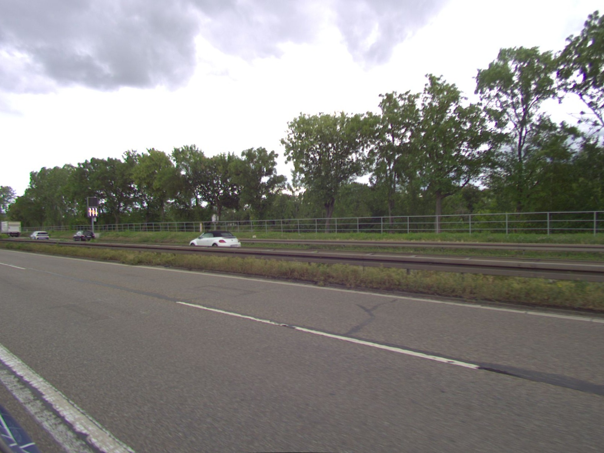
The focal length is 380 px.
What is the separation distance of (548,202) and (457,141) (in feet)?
26.9

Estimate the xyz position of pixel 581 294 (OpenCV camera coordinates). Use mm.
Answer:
(4939, 1159, 6745)

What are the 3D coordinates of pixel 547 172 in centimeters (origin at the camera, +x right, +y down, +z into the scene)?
(1678, -358, 2602)

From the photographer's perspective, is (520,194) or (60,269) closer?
(60,269)

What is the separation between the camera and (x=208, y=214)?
1957 inches

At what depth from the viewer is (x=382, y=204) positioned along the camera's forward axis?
32.3m

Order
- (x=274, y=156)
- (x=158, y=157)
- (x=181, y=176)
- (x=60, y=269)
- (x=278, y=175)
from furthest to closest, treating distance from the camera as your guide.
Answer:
1. (x=158, y=157)
2. (x=181, y=176)
3. (x=278, y=175)
4. (x=274, y=156)
5. (x=60, y=269)

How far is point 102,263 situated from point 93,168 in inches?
2194

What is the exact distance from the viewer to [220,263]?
13614mm

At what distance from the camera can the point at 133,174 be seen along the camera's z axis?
189 feet

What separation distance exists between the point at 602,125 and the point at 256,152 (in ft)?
93.6

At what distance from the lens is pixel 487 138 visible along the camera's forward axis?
25895mm

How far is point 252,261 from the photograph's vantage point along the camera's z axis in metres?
12.5

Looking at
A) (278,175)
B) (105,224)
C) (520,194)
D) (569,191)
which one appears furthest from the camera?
(105,224)

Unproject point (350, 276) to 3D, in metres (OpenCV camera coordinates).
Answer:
(1.27, 1.28, 9.91)

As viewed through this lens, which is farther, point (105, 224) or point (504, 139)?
point (105, 224)

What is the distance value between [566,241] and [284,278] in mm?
15886

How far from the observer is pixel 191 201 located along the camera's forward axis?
50148mm

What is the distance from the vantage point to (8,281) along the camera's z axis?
38.1ft

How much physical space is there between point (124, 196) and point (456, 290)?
236 ft

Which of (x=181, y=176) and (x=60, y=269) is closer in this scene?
(x=60, y=269)

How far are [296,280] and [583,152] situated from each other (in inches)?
1047

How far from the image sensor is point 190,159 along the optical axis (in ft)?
160
